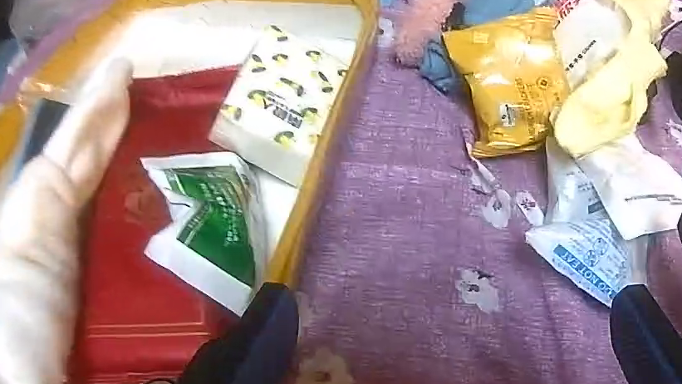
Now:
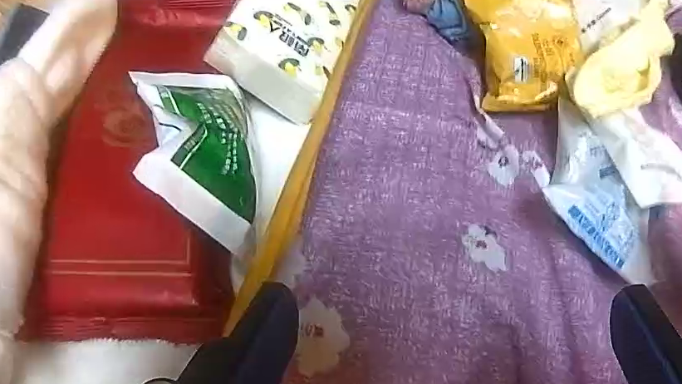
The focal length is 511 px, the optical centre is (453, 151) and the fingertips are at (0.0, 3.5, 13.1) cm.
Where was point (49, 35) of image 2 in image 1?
[69, 129]
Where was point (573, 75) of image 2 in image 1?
[556, 115]
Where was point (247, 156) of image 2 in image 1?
[246, 228]
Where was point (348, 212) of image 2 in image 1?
[350, 267]
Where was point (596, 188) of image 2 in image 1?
[582, 226]
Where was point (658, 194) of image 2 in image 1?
[647, 224]
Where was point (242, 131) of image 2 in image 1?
[241, 206]
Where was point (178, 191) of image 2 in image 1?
[187, 265]
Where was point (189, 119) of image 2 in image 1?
[194, 198]
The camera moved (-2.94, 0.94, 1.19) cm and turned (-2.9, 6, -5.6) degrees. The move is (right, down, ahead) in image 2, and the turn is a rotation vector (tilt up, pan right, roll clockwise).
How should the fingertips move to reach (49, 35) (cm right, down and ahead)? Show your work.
In image 1: (69, 129)
Lens distortion: significant, but it mostly cancels in the depth
Without the rotation = (69, 129) rotated by (2.9, -6, 5.6) degrees = (-19, 56)
Parallax in x = -19 - 49 = -68 px
Pixels from centre = -19 - 453 = -472 px
Depth = (focal length · move right - pixels from centre · move ahead) / parallax = (511 · (-2.94) - (-472) · 1.19) / (-68) = (-1502.34 - (-561.68)) / (-68) = -940.66 / (-68) = 13.8 cm
Right of the camera ≈ -14.6 cm
Down from the camera ≈ -4.2 cm
From the fingertips = (right, down, depth) - fingertips = (-14.6, -4.2, 13.8) - (0.0, 3.5, 13.1) = (-14.6, -7.7, 0.7) cm
If I closed now, would that point be between the fingertips? no
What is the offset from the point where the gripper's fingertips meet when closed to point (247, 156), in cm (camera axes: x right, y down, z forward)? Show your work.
In image 1: (246, 228)
Lens distortion: significant, but it mostly cancels in the depth
Without the rotation = (246, 228) rotated by (2.9, -6, 5.6) degrees = (176, 181)
Parallax in x = 176 - 247 = -71 px
Pixels from centre = 176 - 453 = -277 px
Depth = (focal length · move right - pixels from centre · move ahead) / parallax = (511 · (-2.94) - (-277) · 1.19) / (-71) = (-1502.34 - (-329.63)) / (-71) = -1172.71 / (-71) = 16.5 cm
Right of the camera ≈ -7.0 cm
Down from the camera ≈ 0.2 cm
From the fingertips = (right, down, depth) - fingertips = (-7.0, 0.2, 16.5) - (0.0, 3.5, 13.1) = (-7.0, -3.3, 3.4) cm
If I closed now, would that point be between the fingertips? no
